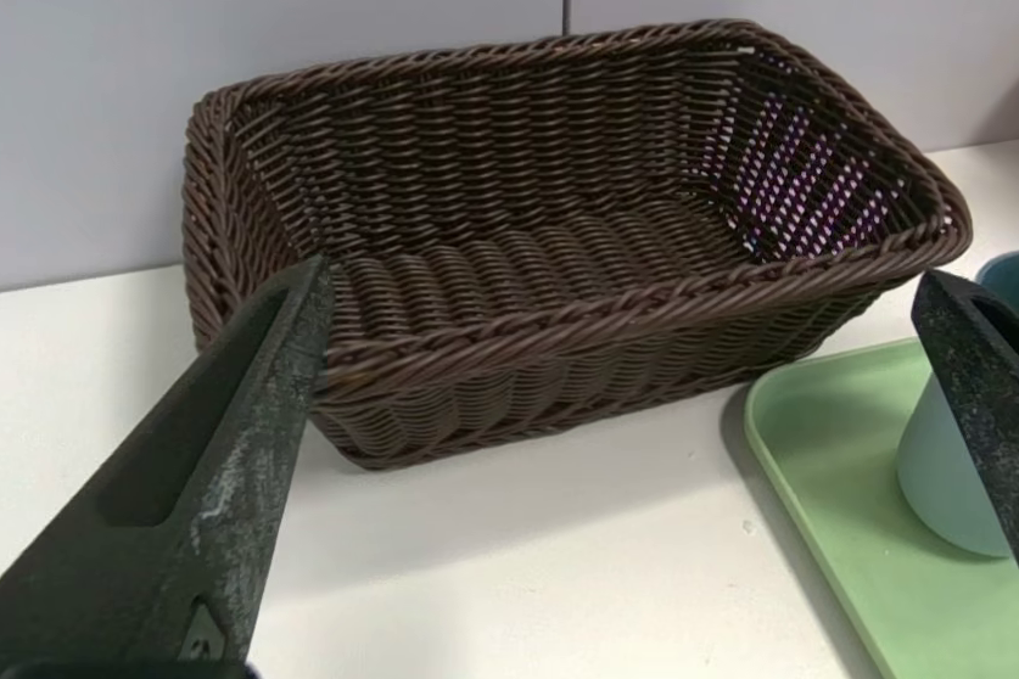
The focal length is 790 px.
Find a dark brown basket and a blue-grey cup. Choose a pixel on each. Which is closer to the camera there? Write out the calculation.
Dark brown basket: pixel (563, 234), depth: about 43.5 cm
Blue-grey cup: pixel (945, 471), depth: about 28.9 cm
Compare the depths: 28.9 < 43.5
Closer to the camera: blue-grey cup
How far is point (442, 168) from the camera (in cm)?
40.6
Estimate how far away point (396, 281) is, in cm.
40.4
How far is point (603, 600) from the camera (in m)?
0.293
